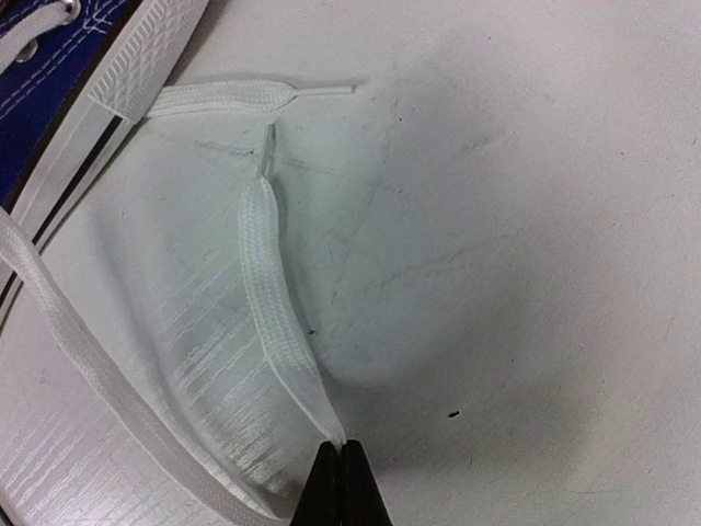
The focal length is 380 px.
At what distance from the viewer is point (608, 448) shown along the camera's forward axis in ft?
0.286

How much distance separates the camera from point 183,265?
0.104 meters

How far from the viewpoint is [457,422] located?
9.3 centimetres

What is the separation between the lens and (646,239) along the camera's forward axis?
0.299 ft

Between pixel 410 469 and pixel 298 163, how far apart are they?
91 mm

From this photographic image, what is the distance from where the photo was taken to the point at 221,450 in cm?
9.8

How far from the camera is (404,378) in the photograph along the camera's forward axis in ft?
0.313

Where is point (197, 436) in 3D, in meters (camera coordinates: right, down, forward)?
(-0.043, 0.052, 0.099)

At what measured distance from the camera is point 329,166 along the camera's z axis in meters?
0.102

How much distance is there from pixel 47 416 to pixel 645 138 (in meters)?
0.237

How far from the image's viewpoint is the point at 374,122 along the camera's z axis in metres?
0.102

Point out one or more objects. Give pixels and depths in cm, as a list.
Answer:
- sole (131, 60): 8.9 cm

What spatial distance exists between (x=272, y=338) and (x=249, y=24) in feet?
0.339

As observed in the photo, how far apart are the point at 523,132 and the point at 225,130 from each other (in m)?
0.089

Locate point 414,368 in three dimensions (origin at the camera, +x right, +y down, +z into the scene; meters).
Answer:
(0.019, 0.028, 0.095)
